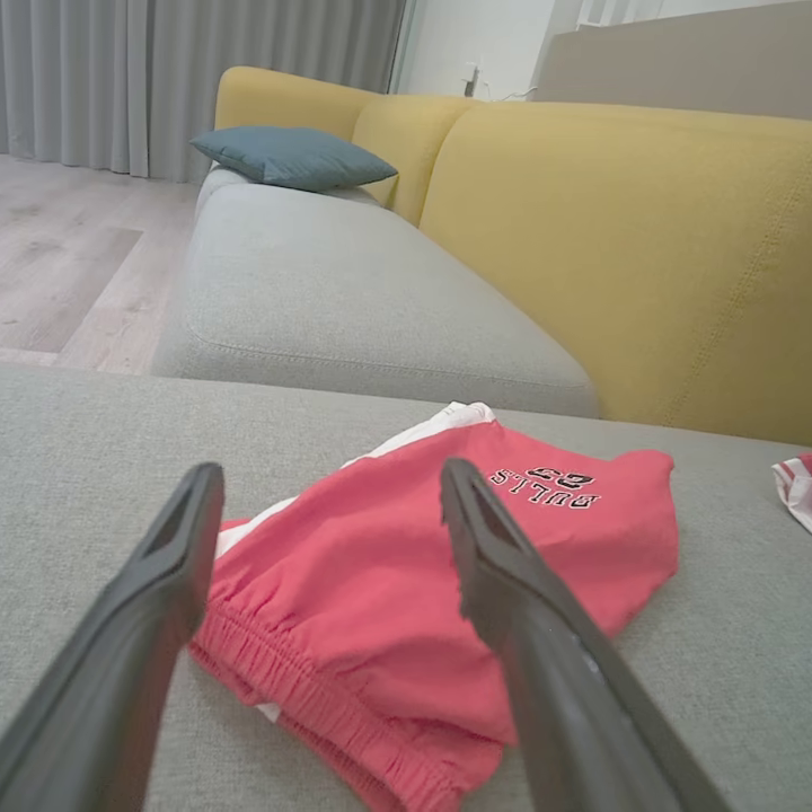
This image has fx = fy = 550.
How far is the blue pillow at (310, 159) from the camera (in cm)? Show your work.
Actual size ~ 65.0 cm
Opposite edges: (192, 140), (395, 174)
Apparent size = sqrt((395 - 192)**2 + (174 - 140)**2) = 206 px
Depth = focal length * actual size / apparent size = 550 * 65.0 / 206 = 173.5 cm
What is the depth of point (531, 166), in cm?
102.0
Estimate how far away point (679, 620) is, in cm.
27.7
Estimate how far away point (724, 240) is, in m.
0.60
